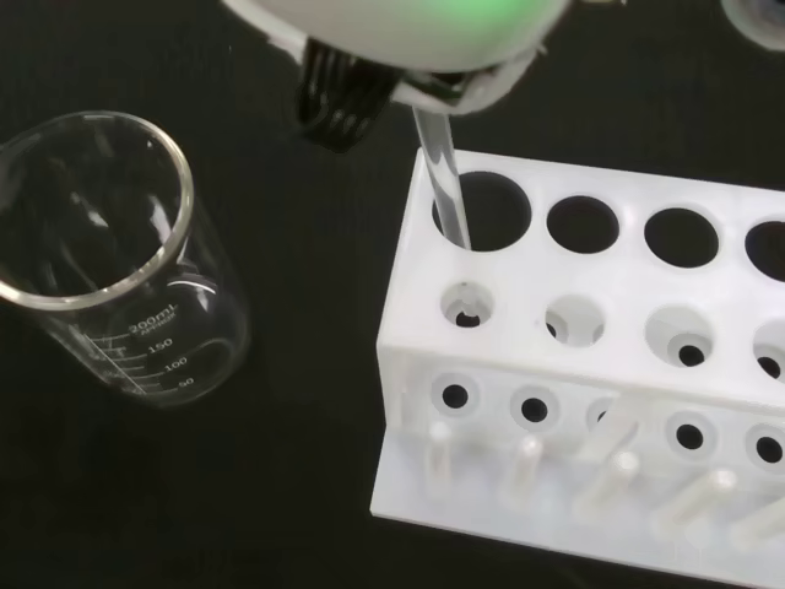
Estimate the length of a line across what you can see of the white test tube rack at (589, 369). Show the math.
Real span ≈ 13.4 cm
Opposite edges: (569, 552), (617, 171)
Span in the image = √((617 − 569)² + (552 − 171)²) = 384 px
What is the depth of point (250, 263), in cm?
32.6
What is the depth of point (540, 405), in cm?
29.4
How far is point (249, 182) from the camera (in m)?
0.345
